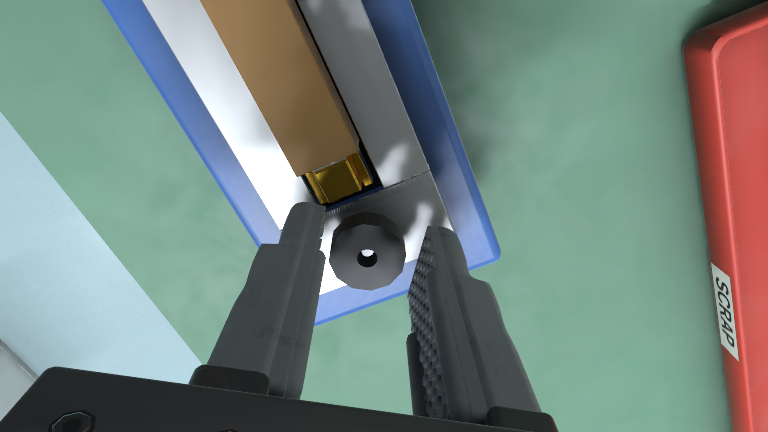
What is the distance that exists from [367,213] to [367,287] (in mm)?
25

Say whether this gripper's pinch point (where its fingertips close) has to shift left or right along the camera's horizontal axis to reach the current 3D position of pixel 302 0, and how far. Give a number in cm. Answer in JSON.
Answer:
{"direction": "left", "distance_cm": 1.8}

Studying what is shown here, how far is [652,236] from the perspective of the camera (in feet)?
0.78

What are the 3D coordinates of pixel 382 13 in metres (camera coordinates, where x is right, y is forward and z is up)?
(0.000, 0.135, 0.060)

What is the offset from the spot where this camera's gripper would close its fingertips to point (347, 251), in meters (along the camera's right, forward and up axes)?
(-0.007, -0.007, 0.001)

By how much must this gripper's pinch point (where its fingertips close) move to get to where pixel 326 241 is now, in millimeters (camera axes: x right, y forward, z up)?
(-15, 8, 3)

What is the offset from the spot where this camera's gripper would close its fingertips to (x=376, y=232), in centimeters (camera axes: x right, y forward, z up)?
(0.3, -1.0, 0.7)

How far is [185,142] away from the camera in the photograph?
0.21 meters

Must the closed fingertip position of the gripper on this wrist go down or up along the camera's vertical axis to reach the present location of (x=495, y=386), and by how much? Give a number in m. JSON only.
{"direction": "down", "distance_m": 0.021}

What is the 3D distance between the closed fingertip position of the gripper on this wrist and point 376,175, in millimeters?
26

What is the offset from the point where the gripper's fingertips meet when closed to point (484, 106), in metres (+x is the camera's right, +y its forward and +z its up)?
(0.050, 0.054, 0.061)

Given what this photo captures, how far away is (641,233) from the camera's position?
0.24 metres

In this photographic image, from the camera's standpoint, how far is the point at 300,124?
0.443 ft

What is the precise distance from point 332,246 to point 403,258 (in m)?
0.02

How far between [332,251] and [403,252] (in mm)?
23

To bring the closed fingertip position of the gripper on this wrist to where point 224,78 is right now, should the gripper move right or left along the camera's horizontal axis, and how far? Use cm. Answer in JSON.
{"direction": "left", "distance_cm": 4.2}

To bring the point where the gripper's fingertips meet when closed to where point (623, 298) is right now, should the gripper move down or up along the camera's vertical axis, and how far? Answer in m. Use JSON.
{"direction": "down", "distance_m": 0.034}

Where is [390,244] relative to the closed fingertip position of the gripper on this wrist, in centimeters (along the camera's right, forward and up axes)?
(0.7, -0.8, 0.3)

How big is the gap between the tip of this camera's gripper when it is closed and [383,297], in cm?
3.4

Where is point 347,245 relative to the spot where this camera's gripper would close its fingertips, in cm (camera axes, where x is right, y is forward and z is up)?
(-0.7, -0.8, 0.3)
